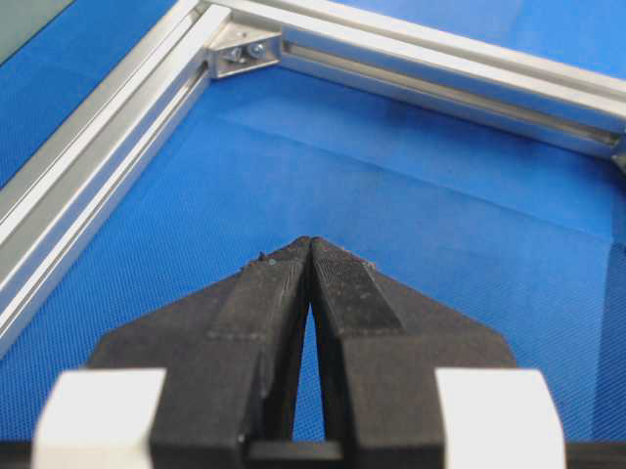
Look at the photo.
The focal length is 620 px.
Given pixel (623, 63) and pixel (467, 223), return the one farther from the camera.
pixel (623, 63)
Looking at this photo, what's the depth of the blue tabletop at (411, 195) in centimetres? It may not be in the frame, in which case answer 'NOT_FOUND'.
28.7
